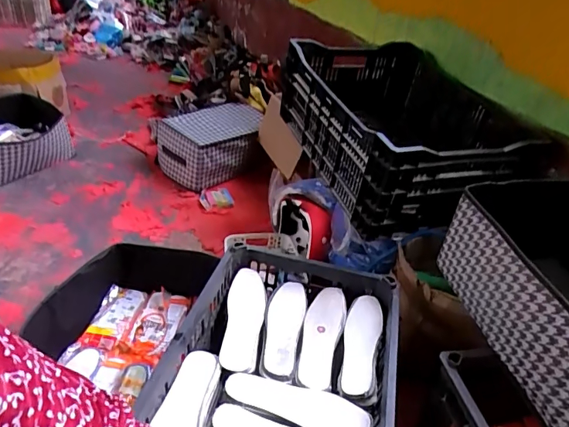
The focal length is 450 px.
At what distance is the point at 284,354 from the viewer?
2.596 feet

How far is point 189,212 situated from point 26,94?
110.3cm

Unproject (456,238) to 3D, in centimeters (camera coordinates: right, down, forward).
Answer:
(30.8, 4.5, 81.2)

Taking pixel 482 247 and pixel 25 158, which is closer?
pixel 482 247

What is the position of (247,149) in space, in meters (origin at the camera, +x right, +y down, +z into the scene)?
(-0.142, -0.246, 1.748)

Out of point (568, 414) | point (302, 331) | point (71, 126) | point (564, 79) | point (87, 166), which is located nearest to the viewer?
point (568, 414)

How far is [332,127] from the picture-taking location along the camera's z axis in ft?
3.691

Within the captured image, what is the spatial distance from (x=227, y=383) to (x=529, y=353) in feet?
1.495

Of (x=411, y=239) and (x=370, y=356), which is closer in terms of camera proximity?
(x=370, y=356)

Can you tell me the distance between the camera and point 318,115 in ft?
3.726

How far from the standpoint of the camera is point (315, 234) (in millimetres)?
1247

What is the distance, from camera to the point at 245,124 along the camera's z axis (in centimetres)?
187.1

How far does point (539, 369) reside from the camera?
0.640 m

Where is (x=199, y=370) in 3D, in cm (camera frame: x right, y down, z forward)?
(-13.7, 25.2, 72.7)

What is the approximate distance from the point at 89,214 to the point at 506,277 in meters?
1.334

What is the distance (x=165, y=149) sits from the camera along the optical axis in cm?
179.1

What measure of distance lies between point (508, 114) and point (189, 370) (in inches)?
36.45

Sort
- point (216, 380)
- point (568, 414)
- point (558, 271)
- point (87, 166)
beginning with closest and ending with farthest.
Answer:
point (568, 414)
point (216, 380)
point (558, 271)
point (87, 166)

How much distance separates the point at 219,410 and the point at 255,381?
0.272 ft

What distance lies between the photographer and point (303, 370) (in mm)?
757

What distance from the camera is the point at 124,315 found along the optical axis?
1.051 meters

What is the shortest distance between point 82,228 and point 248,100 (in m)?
0.899

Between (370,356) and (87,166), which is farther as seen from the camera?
(87,166)
